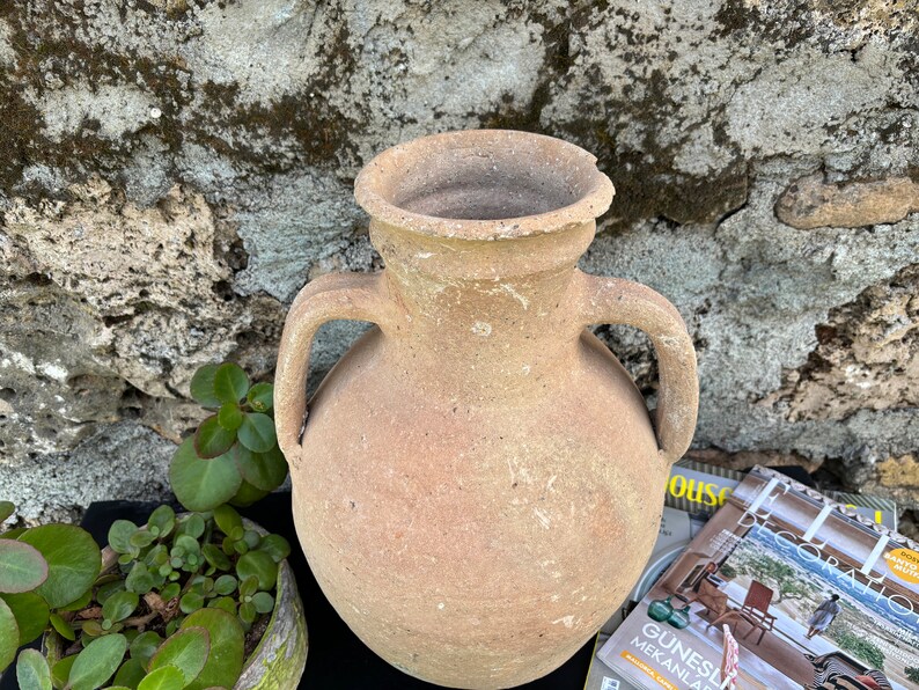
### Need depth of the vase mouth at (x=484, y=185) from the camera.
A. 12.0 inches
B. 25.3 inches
B

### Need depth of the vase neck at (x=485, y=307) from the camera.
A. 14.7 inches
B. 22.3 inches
B

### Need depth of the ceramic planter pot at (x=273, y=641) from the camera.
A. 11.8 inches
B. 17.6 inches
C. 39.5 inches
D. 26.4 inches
D

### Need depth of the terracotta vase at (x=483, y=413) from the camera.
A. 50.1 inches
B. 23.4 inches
B

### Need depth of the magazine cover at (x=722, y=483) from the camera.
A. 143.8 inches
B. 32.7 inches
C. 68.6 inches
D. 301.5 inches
B

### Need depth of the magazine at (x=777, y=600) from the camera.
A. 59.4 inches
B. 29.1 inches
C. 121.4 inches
B

